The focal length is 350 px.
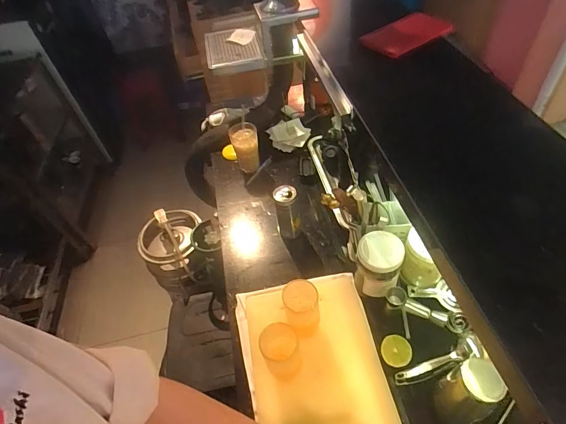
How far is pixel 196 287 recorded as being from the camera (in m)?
1.261

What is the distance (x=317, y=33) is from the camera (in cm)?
224.4

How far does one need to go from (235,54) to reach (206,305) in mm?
799

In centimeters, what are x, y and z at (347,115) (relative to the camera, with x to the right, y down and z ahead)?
(13.0, -19.5, 71.0)

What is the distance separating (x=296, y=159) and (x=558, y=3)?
160.0cm

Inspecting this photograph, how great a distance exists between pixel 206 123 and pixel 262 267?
596 mm

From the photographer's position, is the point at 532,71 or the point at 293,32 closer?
the point at 293,32

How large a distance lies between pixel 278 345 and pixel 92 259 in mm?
1602

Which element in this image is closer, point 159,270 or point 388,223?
point 388,223

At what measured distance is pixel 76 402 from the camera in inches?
11.16

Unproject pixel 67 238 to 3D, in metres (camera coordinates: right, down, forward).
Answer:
(-1.026, 0.126, 1.702)

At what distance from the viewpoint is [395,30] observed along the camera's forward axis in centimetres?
80.3

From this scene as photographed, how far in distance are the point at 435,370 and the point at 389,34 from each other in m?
0.712

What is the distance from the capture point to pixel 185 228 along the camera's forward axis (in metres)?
1.305

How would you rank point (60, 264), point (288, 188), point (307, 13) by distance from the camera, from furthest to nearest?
point (60, 264) → point (307, 13) → point (288, 188)

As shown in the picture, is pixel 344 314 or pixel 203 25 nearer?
pixel 344 314

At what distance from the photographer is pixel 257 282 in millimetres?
828

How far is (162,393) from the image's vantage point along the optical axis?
0.411 metres

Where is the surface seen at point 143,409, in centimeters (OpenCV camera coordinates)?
(-15.0, 21.2, 38.2)

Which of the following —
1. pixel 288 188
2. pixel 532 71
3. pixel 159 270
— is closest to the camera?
pixel 288 188

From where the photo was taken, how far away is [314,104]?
1.193 meters

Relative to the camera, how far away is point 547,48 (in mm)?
1791

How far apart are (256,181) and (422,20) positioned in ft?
1.907
